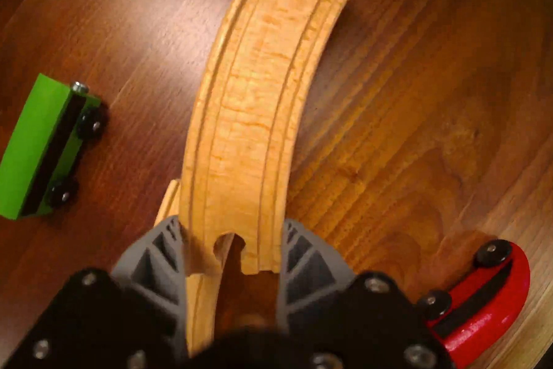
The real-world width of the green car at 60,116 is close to 4 centimeters.
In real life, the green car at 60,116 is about 7 centimeters long.
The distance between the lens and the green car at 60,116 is 14 centimeters.
